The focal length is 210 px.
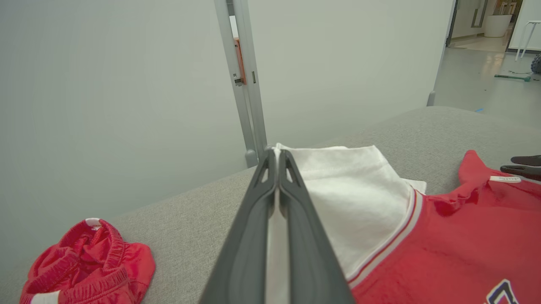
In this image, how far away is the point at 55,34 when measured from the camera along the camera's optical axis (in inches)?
16.27

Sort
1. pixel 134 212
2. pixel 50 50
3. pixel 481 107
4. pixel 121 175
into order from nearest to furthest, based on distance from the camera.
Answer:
pixel 134 212 < pixel 50 50 < pixel 121 175 < pixel 481 107

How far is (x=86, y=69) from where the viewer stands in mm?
461

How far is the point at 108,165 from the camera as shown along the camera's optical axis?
564 millimetres

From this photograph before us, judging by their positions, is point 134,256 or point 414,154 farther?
point 414,154

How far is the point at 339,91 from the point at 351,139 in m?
0.371

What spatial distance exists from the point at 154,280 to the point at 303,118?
648 mm

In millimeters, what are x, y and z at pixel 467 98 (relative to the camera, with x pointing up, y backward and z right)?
(376, -1616, 1600)

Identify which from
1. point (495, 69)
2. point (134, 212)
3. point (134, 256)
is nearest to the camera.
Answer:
point (134, 256)

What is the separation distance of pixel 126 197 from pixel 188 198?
0.389 m

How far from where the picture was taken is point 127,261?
247mm

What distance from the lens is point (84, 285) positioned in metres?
0.173

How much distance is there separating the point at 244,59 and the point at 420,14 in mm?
754

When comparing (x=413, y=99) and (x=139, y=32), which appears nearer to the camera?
(x=139, y=32)

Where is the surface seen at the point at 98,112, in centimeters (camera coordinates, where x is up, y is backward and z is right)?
(8.1, -50.5, -43.2)

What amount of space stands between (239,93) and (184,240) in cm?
46.0

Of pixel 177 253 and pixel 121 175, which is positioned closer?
pixel 177 253

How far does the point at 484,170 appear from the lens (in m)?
0.292

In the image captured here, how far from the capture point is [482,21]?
11.166ft

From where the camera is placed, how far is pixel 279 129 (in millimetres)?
744

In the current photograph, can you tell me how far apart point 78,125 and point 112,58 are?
192mm

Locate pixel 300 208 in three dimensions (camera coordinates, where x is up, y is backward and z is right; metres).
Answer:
(-0.022, -0.072, 0.011)

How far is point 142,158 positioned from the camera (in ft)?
1.956
